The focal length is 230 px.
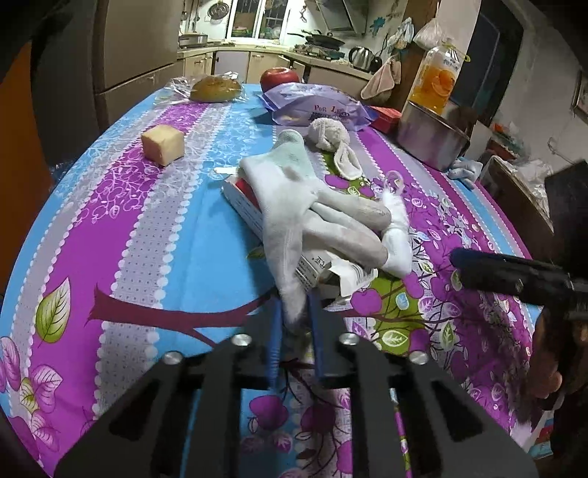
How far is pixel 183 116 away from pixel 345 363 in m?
0.376

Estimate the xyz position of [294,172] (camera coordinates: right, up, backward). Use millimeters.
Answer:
(-2, 50, -155)

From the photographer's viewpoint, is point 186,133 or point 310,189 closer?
point 310,189

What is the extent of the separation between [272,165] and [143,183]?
0.126m

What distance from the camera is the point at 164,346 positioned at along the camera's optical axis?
9.8 centimetres

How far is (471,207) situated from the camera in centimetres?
29.3

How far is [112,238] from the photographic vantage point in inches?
5.18

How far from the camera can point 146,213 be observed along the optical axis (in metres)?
0.153

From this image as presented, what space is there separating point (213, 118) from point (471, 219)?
42.0cm

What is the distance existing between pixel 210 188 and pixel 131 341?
5.47 inches

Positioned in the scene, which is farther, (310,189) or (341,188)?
(341,188)

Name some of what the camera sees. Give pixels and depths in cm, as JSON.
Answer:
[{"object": "balled grey sock", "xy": [331, 136], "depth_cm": 24.7}, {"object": "red box", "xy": [386, 118], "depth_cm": 36.4}, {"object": "wrapped bun", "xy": [214, 88], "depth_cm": 31.8}, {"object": "yellow cake cube", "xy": [162, 144], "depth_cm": 17.6}, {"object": "purple snack bag", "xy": [316, 103], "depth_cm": 28.3}, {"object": "white work glove", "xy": [316, 210], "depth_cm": 13.4}]

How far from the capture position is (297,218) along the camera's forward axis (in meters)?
0.121

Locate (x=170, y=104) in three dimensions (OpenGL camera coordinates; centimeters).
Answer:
(-23.9, 26.2, -31.8)

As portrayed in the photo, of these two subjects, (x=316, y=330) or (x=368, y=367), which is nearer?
(x=368, y=367)

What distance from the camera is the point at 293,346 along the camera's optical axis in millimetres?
117

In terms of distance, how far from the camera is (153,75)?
52.5 cm

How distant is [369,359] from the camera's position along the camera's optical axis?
0.066 metres
